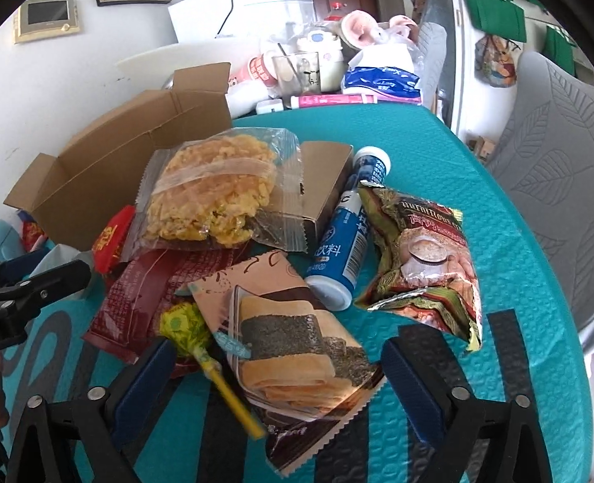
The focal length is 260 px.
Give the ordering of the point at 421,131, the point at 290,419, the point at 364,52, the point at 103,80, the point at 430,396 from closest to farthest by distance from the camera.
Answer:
1. the point at 430,396
2. the point at 290,419
3. the point at 421,131
4. the point at 364,52
5. the point at 103,80

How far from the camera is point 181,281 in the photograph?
0.425 ft

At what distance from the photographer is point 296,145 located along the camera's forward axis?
0.574 ft

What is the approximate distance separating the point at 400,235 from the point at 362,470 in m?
0.11

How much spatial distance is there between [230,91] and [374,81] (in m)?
0.27

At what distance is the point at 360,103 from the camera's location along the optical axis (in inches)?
14.83

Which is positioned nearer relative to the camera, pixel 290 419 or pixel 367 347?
pixel 290 419

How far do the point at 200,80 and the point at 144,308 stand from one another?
29.5 centimetres

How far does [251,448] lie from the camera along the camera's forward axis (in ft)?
0.30

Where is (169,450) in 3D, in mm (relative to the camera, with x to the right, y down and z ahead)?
(-66, 108, 88)

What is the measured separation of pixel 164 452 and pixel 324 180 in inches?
7.61

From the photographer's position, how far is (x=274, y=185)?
0.15 meters

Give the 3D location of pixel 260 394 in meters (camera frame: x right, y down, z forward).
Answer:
(-0.014, 0.063, 0.091)

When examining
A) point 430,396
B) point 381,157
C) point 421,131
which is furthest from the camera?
point 421,131

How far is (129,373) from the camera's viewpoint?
0.216 ft

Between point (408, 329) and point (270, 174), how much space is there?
0.389ft

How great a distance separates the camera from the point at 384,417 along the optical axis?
95 millimetres

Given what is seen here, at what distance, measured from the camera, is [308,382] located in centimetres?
9.3

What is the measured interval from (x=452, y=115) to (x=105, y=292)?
2.15m

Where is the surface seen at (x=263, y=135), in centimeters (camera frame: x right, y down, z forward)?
(-2.2, -7.5, 16.8)

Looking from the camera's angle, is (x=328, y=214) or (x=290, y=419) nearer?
(x=290, y=419)

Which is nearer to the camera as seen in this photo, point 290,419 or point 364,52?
point 290,419

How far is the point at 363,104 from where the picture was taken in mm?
358
